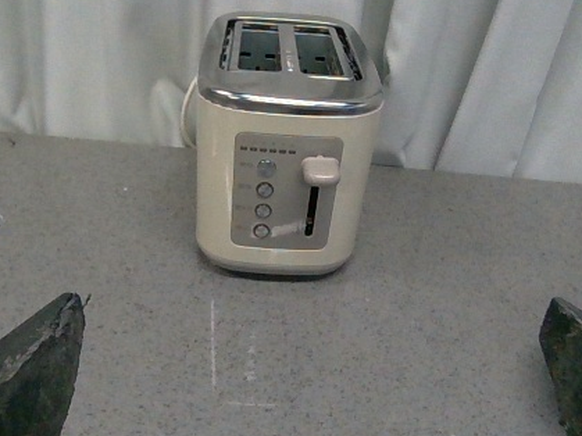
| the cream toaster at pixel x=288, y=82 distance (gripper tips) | 356 mm |
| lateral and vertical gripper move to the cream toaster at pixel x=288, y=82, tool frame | right: 16 mm / down: 63 mm |
